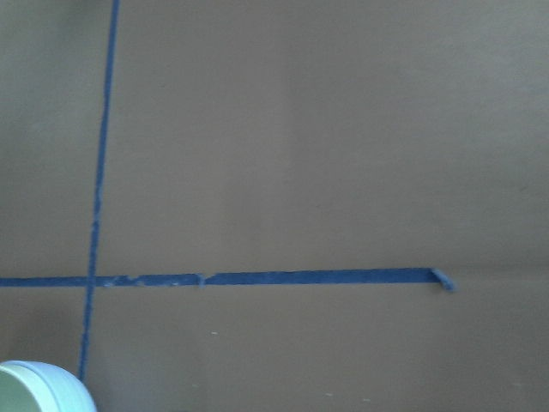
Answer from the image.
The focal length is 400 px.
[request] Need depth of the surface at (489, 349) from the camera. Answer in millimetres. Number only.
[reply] 245
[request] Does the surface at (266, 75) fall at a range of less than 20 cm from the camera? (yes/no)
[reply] No
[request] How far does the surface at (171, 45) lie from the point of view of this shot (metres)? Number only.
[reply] 0.400
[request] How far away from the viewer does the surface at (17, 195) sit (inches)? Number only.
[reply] 17.9
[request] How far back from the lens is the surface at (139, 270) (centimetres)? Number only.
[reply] 36.5
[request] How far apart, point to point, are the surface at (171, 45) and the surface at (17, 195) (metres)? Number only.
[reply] 0.248
